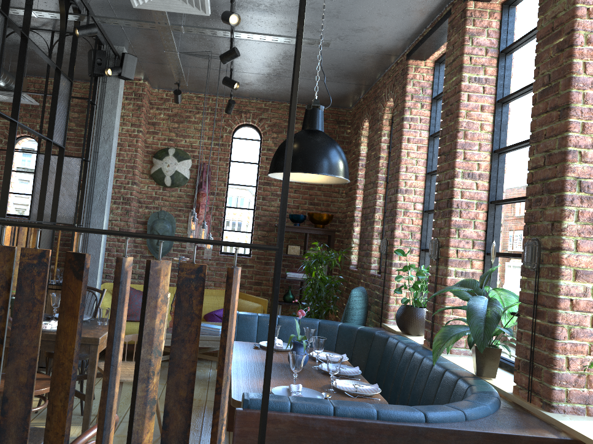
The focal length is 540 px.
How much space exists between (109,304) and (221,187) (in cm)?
214

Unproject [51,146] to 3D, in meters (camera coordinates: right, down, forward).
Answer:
(-1.99, -0.62, 4.22)

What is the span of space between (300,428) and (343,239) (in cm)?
502

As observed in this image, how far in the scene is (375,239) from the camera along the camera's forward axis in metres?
5.62

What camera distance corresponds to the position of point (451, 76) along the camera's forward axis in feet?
12.8

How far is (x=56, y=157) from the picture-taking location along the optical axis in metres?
5.10

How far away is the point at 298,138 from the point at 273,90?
3591 millimetres

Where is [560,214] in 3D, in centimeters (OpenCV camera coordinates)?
(116, -4, 250)

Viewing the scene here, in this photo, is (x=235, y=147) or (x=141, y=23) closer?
(x=141, y=23)

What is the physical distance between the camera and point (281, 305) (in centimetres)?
709

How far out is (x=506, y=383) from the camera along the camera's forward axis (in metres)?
2.97

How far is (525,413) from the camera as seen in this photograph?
2.53 meters

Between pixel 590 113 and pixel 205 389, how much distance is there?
12.9 ft

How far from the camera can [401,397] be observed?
3584 millimetres

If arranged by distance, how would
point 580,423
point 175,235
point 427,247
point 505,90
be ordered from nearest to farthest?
point 580,423 < point 505,90 < point 427,247 < point 175,235

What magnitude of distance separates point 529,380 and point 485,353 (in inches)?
15.5

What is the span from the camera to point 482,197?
3.73m

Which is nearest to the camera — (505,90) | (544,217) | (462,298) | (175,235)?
(544,217)

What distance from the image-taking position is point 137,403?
3.59 feet

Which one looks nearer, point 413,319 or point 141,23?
point 413,319

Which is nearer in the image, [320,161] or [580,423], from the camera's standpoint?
[580,423]

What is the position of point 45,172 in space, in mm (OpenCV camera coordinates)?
(-2036, -401, 4212)

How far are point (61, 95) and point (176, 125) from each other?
8.69 feet
